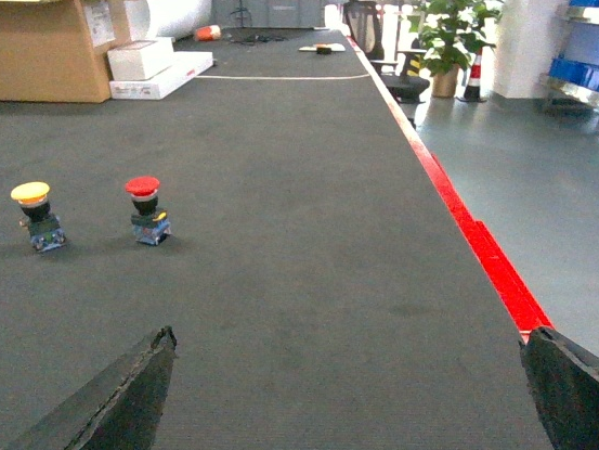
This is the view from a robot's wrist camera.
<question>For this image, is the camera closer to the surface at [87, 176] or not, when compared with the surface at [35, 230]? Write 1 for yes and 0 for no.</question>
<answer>0</answer>
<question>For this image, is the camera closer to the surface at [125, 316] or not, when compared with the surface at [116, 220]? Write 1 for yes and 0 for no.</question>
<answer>1</answer>
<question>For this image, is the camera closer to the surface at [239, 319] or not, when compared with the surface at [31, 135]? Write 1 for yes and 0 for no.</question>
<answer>1</answer>
